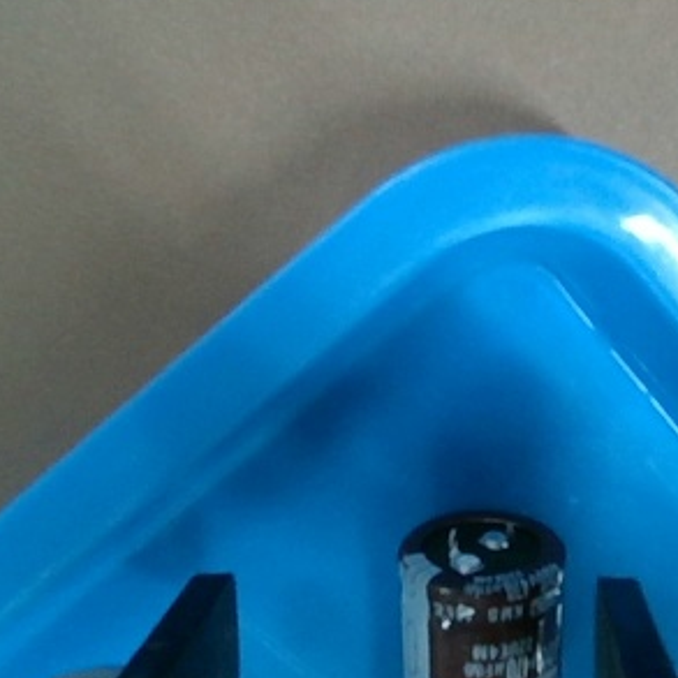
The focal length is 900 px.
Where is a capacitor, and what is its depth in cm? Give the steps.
Location: (484, 660)
Endpoints: (403, 665), (561, 665)
Apparent span = 561 - 403 = 158 px
True span ≈ 2.7 cm
Distance from the camera = focal length * true span / apparent span = 900 * 2.7 / 158 = 15.4 cm
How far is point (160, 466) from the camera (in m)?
0.134
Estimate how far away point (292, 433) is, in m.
0.168
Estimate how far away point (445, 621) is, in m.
0.149
